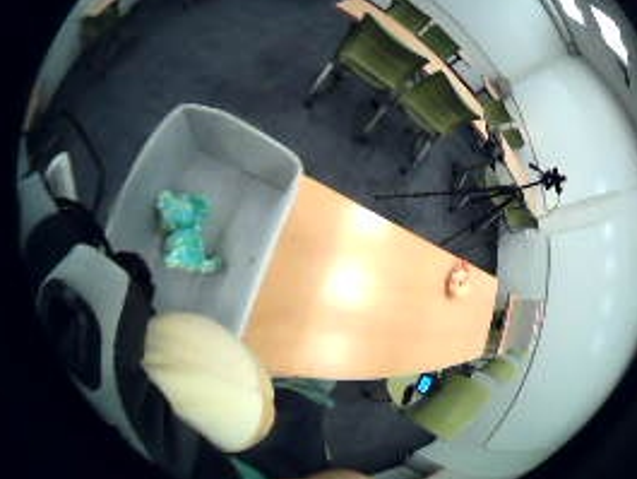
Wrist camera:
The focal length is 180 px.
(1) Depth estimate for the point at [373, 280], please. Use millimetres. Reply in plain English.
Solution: The z-distance from the camera to the point at [373, 280] is 431 mm.
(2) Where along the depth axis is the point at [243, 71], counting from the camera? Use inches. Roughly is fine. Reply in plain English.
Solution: The depth of the point at [243, 71] is 43 in.
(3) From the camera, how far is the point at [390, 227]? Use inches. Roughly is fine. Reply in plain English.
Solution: The point at [390, 227] sits 18 in from the camera.
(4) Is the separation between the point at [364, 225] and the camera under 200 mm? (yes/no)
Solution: no
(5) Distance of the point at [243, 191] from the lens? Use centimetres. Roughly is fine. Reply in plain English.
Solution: The range from the camera to the point at [243, 191] is 34 cm.
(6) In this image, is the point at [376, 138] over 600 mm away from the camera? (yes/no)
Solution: yes
